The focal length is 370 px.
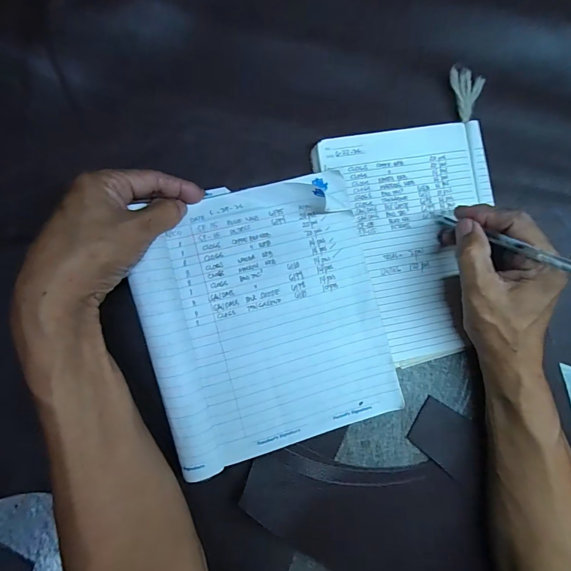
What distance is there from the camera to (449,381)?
33.7cm

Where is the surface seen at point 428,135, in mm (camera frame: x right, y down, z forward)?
(127, -134, 331)

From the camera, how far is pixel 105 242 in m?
0.226

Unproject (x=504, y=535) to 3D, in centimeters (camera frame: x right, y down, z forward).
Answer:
(17.5, 19.9, 29.7)

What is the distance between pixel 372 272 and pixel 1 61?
34.0 cm

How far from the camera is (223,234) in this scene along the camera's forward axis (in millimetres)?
295

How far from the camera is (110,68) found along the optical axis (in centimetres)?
30.7

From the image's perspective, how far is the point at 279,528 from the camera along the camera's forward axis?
0.990ft

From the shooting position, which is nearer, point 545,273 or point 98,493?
point 98,493

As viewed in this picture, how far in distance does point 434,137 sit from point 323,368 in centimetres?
22.6

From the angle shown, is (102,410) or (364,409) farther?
(364,409)

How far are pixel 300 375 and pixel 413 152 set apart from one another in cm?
21.6

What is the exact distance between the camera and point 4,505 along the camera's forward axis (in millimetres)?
285

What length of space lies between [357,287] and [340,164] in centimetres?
10.7

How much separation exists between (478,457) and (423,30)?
1.279 ft

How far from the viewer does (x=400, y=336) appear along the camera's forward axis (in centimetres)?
31.9

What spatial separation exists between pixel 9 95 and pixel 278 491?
0.382 metres

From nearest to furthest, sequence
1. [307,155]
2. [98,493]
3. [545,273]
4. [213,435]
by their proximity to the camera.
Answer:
[98,493]
[545,273]
[213,435]
[307,155]

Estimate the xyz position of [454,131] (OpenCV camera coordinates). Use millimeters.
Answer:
(152, -138, 334)

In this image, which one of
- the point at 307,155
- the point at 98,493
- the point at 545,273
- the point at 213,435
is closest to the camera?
the point at 98,493

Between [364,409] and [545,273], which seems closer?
[545,273]

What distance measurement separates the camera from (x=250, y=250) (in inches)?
11.73

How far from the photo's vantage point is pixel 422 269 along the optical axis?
327 mm
